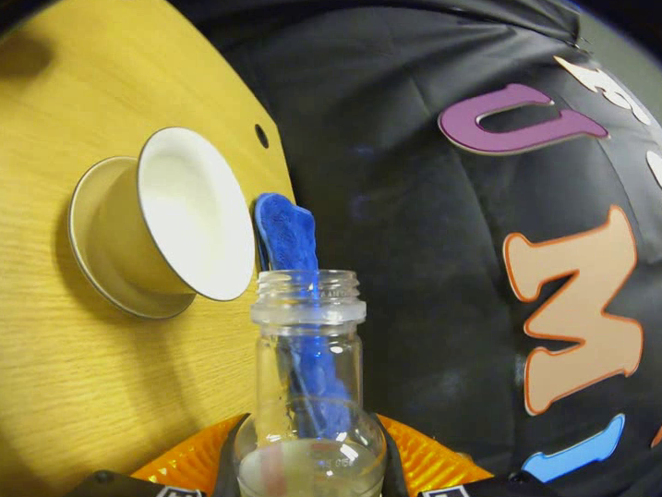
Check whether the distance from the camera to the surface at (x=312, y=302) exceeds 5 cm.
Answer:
yes
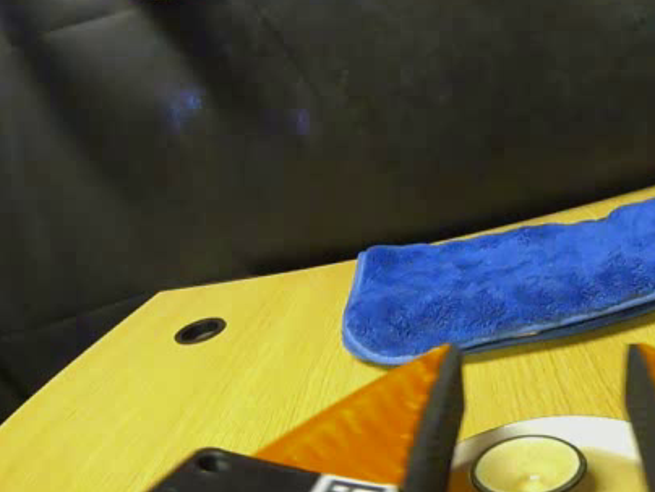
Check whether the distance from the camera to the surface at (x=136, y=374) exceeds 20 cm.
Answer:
yes
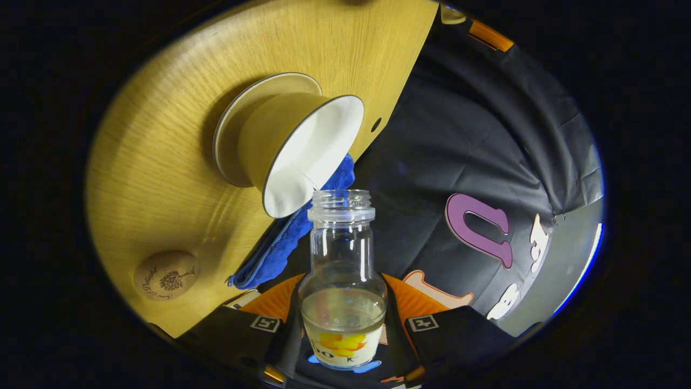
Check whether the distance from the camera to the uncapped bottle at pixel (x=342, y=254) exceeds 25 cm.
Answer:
no
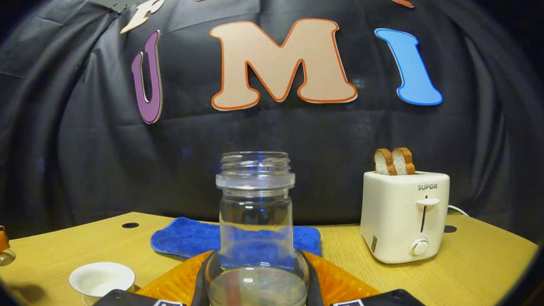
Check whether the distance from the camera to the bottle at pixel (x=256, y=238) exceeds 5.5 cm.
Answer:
yes
